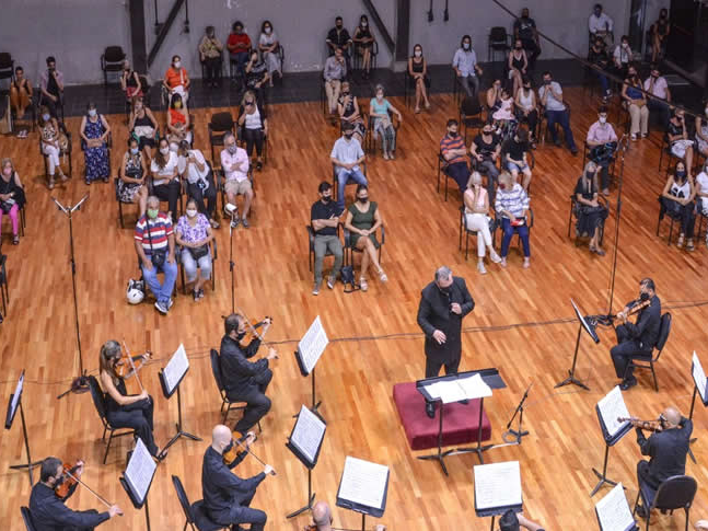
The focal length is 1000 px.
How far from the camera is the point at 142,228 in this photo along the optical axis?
9.26 metres

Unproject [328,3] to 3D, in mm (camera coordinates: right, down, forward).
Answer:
(-423, -4399, 16822)

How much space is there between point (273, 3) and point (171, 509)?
1152cm

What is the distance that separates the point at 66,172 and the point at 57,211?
128 cm

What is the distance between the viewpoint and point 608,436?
656cm

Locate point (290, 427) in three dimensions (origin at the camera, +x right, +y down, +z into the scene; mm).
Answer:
(-490, 1250, 7724)

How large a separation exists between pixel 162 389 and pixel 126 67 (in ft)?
25.5

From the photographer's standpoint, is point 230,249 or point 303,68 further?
point 303,68

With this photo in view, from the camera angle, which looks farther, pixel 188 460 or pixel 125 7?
pixel 125 7

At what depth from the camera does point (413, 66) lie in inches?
588

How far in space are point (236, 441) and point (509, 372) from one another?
9.67 ft

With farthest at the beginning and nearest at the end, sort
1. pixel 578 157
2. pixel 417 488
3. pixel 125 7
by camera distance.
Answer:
pixel 125 7 > pixel 578 157 > pixel 417 488

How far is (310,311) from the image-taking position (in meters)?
9.41

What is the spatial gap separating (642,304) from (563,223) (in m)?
3.39

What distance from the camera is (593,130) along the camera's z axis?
12336mm

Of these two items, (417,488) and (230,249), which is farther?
(230,249)

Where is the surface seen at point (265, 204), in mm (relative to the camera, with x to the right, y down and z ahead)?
(-1041, -720, 11761)

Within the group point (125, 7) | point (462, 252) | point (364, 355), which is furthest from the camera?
point (125, 7)

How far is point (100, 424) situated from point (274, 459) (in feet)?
4.74

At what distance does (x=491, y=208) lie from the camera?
35.2 ft

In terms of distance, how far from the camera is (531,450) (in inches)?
294

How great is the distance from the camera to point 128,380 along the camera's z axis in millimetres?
8501

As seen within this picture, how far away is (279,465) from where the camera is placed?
7291mm
